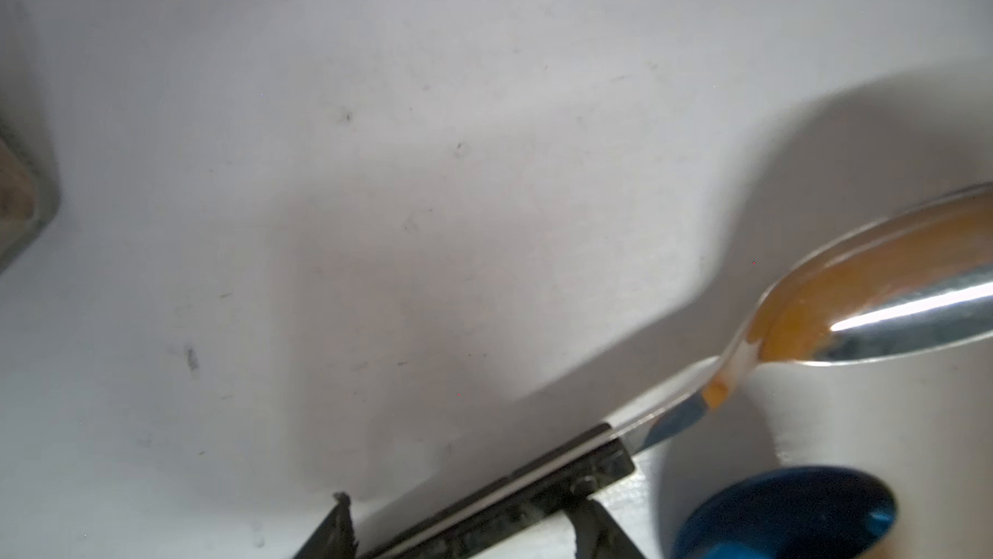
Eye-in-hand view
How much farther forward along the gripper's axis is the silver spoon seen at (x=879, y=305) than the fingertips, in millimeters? approximately 10 millimeters
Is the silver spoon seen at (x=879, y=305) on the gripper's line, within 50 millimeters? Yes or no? no
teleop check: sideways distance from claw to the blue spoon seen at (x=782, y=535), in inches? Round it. right by 3 inches
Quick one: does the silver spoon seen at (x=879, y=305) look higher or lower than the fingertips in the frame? higher
